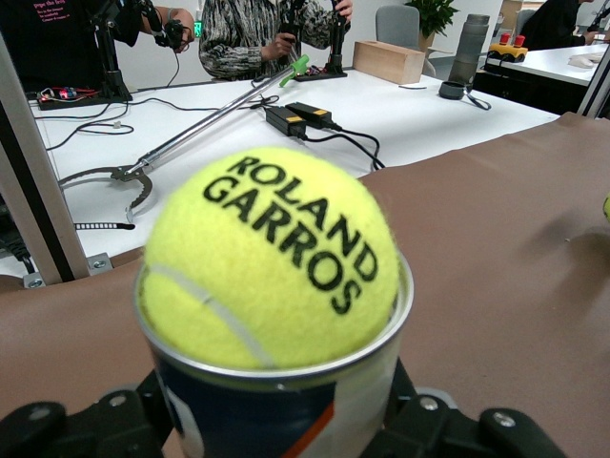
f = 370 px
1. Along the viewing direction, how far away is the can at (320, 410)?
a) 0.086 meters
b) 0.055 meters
a) 0.086 meters
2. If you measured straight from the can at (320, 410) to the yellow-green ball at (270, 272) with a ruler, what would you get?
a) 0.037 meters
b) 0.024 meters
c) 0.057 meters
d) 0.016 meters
a) 0.037 meters
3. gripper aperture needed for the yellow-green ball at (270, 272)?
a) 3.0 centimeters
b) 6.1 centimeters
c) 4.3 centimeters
b) 6.1 centimeters
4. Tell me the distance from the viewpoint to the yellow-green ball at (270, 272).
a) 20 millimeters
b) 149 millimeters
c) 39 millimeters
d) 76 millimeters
d) 76 millimeters
